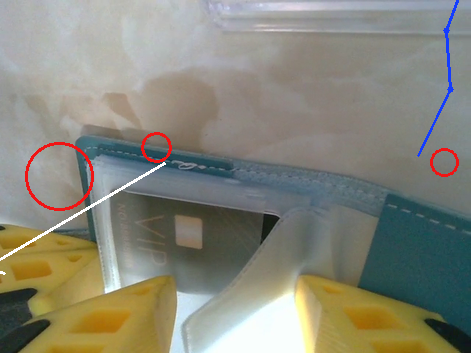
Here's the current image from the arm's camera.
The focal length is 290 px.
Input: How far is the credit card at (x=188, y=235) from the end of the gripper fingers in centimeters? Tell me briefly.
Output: 2.4 cm, roughly.
